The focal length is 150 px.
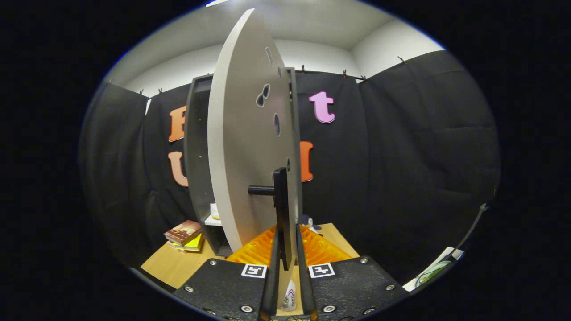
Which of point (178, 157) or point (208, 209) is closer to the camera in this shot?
point (208, 209)

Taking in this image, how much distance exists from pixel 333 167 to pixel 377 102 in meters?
0.573

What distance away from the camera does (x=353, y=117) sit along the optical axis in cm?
71.6

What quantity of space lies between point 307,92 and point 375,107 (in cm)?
44.7

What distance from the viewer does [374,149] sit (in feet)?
2.482

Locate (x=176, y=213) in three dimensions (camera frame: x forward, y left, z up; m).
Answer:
(0.657, 0.701, -0.337)

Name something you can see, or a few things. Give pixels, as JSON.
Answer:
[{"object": "door handle", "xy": [281, 214]}, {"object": "shoe cabinet", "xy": [196, 169]}, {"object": "table", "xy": [171, 265]}]

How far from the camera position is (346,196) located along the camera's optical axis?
766 millimetres

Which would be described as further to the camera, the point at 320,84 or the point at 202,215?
the point at 320,84

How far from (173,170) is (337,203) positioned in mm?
973

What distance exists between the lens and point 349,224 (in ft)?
2.609

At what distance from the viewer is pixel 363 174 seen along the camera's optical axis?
2.510ft

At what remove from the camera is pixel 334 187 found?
0.749 meters

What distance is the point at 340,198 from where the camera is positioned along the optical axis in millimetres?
762

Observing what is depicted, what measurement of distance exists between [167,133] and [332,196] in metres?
1.076

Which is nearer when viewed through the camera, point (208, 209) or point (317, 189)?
point (208, 209)

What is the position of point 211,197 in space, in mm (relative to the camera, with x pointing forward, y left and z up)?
(403, 244, -111)

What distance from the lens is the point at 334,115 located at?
699mm
